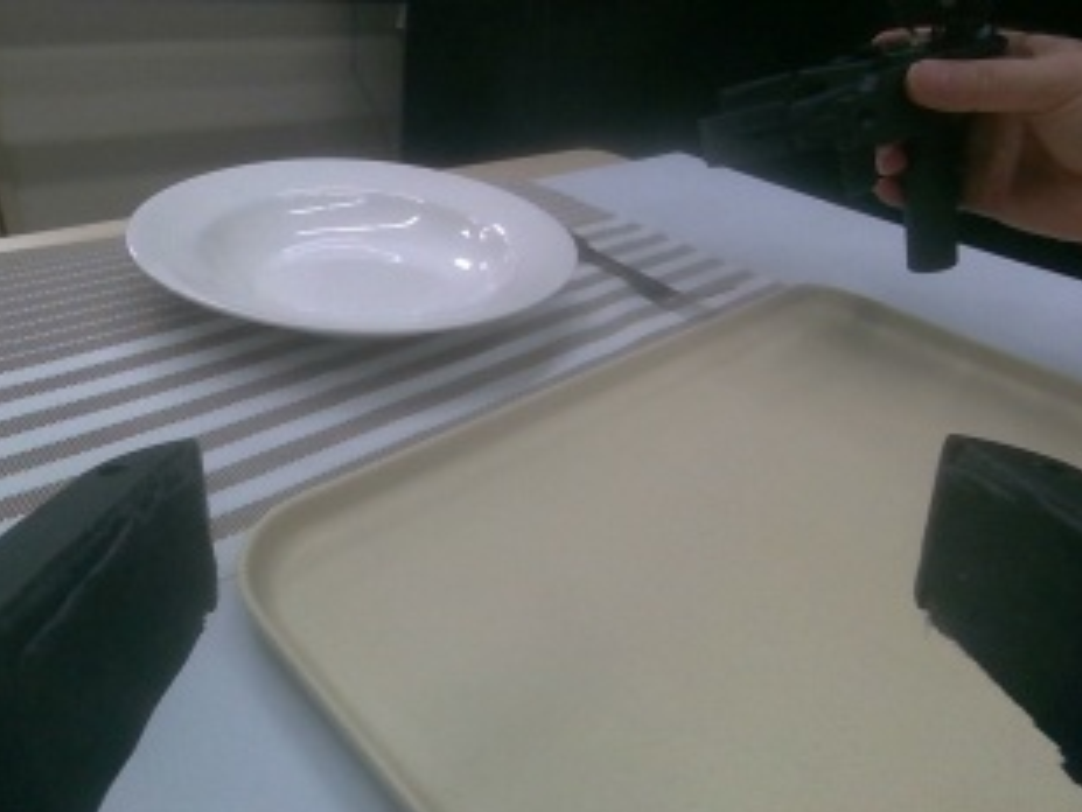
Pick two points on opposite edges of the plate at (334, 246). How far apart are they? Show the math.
True size ≈ 20.9 cm
Edge pixels: (127, 246), (572, 246)
Size in the image = 572 - 127 = 445 px
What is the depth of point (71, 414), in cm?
28.5
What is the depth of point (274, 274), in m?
0.384
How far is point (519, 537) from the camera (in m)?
0.251
